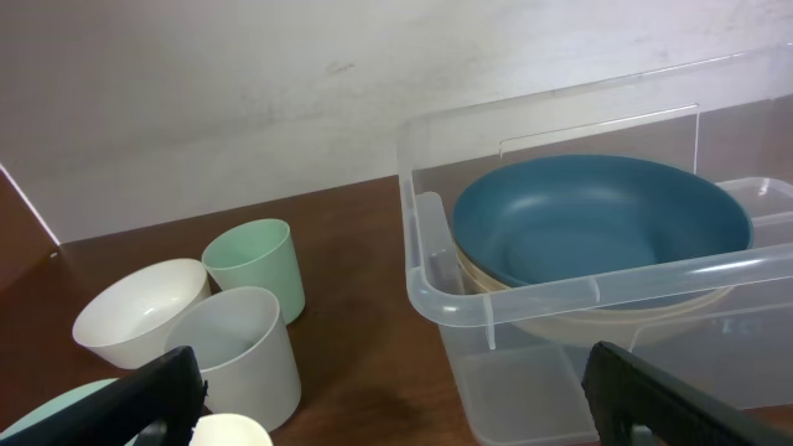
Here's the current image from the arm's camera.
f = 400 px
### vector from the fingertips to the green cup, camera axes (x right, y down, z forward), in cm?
[-10.6, -0.1, 23.4]

